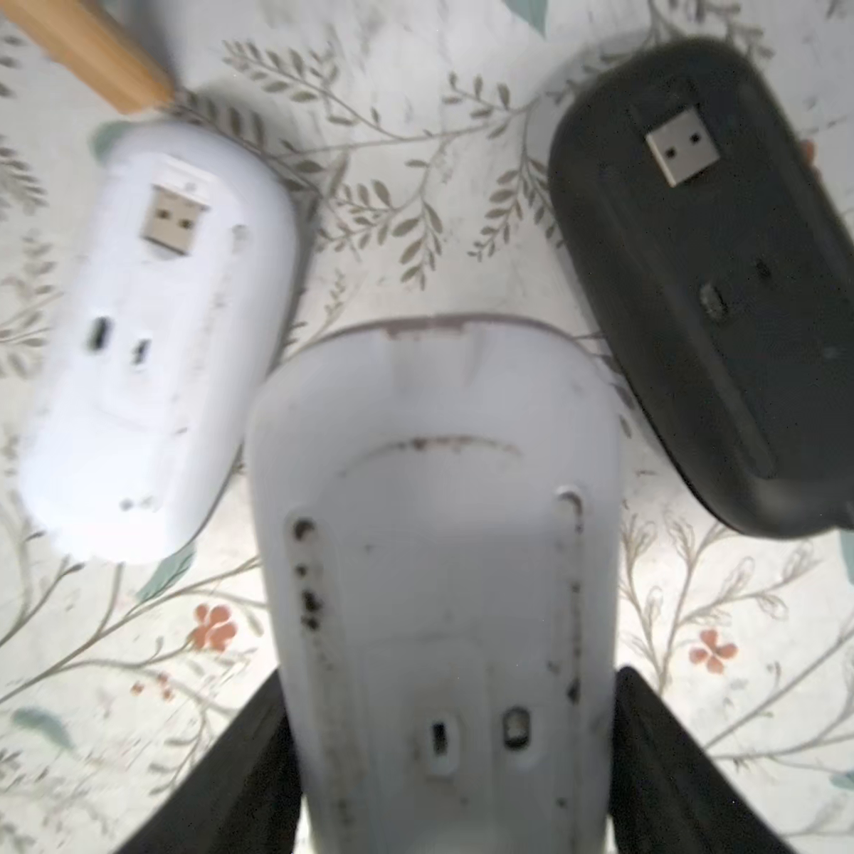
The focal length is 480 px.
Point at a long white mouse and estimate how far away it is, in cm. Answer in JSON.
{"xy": [166, 336], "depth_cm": 12.2}
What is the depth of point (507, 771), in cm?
6.7
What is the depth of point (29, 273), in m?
0.15
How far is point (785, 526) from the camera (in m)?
0.11
